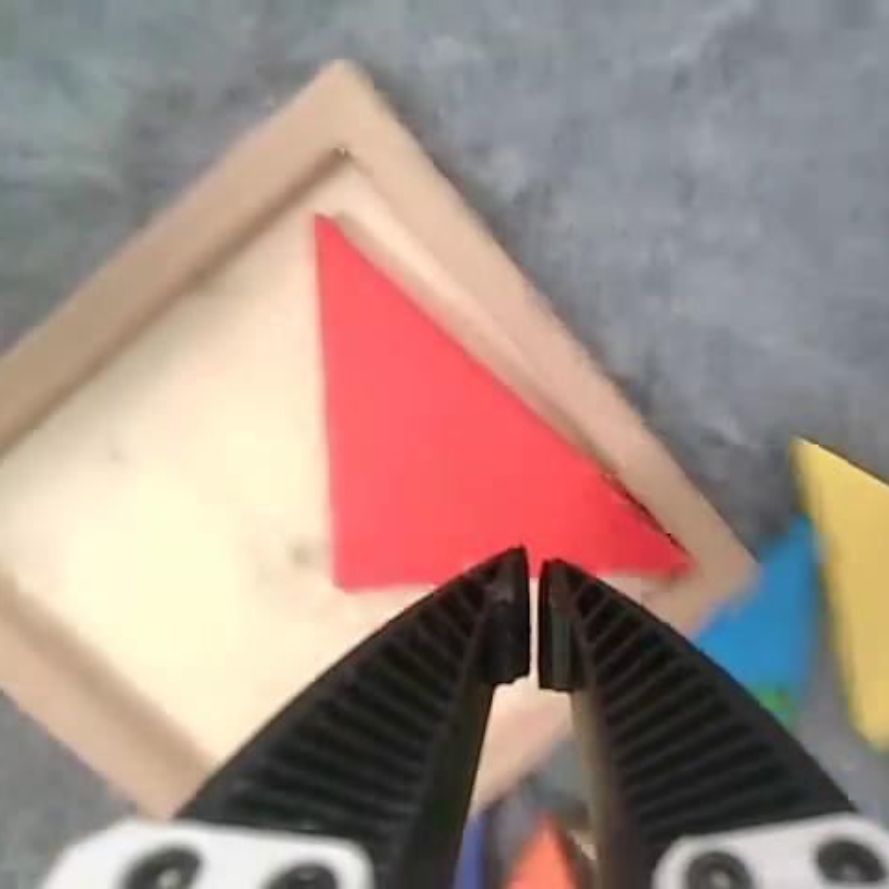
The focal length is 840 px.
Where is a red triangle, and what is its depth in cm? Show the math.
Pixel: (447, 471)
Opposite edges: (333, 573), (506, 387)
Apparent size = sqrt((506 - 333)^2 + (573 - 387)^2) = 254 px
Physical size: about 4.9 cm
Depth = focal length * physical size / apparent size = 840 * 4.9 / 254 = 16.2 cm
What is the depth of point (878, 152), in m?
0.16
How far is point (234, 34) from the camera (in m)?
0.15
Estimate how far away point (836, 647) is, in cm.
17.9
